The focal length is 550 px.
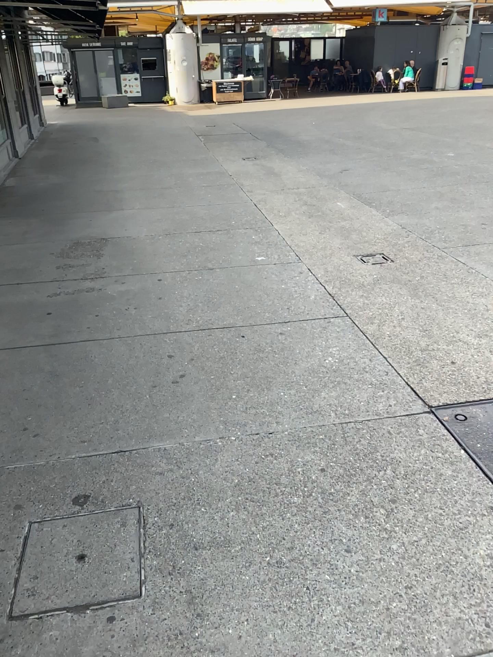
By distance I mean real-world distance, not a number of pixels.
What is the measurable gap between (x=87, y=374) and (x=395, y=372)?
5.51ft

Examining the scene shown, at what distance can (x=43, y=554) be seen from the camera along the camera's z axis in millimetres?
1891

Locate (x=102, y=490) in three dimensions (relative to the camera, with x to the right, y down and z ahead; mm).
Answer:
(-565, 669, 2168)

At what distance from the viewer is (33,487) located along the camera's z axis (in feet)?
7.19

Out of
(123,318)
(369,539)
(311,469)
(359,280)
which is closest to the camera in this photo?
(369,539)

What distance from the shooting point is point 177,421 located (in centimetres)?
260

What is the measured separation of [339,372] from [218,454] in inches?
36.5

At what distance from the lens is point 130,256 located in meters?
4.84

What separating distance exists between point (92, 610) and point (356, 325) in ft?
7.69

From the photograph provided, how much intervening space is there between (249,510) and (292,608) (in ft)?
1.43

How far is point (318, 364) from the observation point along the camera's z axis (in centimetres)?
307

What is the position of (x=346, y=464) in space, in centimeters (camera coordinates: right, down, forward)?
(42, 60, 229)

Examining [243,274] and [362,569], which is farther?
[243,274]

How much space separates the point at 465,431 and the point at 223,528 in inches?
47.2

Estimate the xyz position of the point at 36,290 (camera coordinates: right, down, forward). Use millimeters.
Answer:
(-1606, -240, 4195)

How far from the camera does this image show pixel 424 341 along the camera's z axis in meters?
3.31

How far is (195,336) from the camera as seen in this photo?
11.2ft

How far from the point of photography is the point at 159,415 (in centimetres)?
264

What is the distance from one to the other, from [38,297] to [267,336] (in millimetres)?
1810

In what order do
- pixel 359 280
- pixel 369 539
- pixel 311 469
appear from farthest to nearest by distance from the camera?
pixel 359 280 → pixel 311 469 → pixel 369 539

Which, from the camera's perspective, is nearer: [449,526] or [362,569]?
[362,569]

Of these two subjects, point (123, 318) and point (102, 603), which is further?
point (123, 318)

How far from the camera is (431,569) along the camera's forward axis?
1805 millimetres
